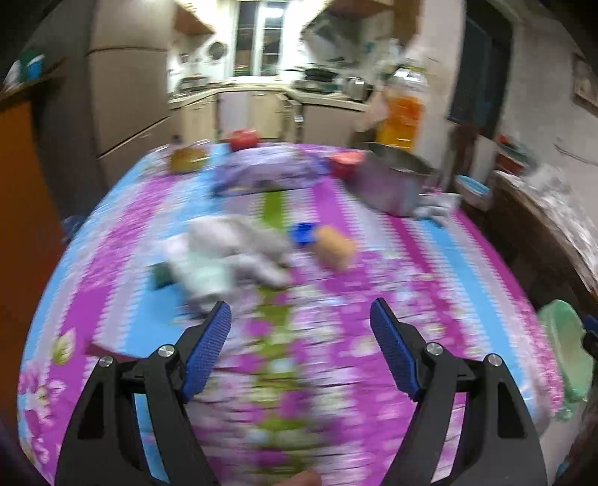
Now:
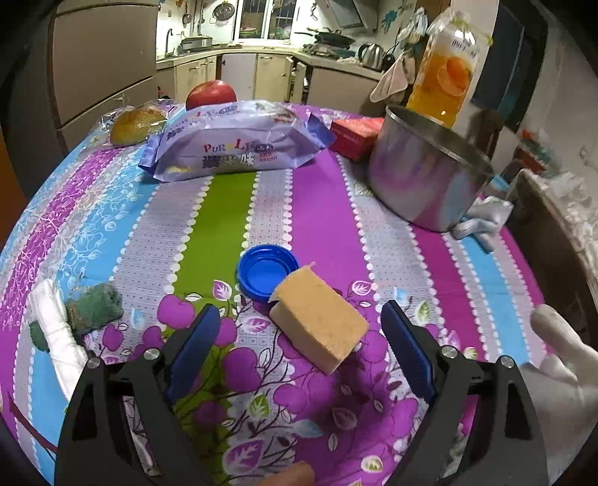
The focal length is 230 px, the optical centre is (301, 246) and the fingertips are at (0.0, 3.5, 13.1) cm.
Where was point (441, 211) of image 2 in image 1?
[401, 204]
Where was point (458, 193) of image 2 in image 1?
[410, 192]
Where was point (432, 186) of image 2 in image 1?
[393, 190]
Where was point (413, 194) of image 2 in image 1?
[382, 196]
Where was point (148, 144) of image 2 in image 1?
[208, 172]
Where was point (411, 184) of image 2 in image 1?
[381, 191]
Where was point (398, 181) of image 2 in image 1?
[373, 190]
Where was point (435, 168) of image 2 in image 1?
[391, 179]
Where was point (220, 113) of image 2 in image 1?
[260, 154]
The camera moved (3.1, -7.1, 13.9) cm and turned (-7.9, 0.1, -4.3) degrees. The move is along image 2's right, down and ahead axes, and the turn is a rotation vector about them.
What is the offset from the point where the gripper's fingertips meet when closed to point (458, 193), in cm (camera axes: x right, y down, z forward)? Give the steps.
Same point in image 1: (410, 192)
Lens distortion: too large to triangulate
Depth by eye ≈ 17.7 cm
Right of the camera ≈ 15.0 cm
Down from the camera ≈ -5.1 cm
Offset = (right, down, depth) - fingertips = (15.0, -5.1, 17.7) - (0.0, 3.5, 13.1) = (15.0, -8.6, 4.6) cm
Between the fingers? no
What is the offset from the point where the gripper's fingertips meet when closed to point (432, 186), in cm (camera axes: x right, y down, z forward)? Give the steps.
Same point in image 1: (393, 190)
Lens distortion: too large to triangulate
Depth by eye ≈ 18.1 cm
Right of the camera ≈ 12.0 cm
Down from the camera ≈ -5.6 cm
Offset = (right, down, depth) - fingertips = (12.0, -5.6, 18.1) - (0.0, 3.5, 13.1) = (12.0, -9.1, 5.0) cm
Between the fingers? no
